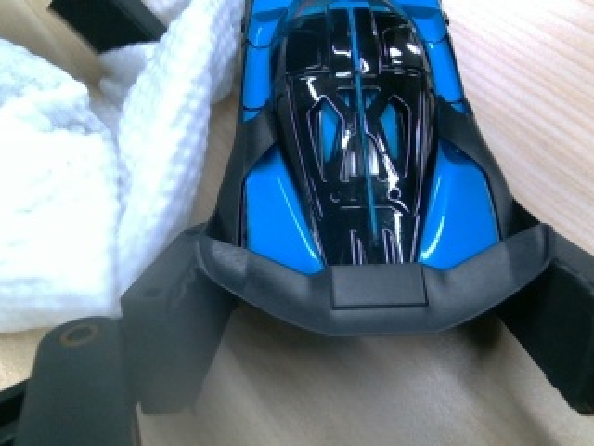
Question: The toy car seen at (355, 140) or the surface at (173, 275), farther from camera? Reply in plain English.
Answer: Seen from the camera, of the toy car seen at (355, 140) and the surface at (173, 275) the further one is the toy car seen at (355, 140).

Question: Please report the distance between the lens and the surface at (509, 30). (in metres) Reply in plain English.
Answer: In this image, the depth of the surface at (509, 30) is roughly 0.155 metres.

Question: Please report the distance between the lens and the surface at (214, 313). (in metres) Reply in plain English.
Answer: The surface at (214, 313) is at a depth of 0.077 metres.

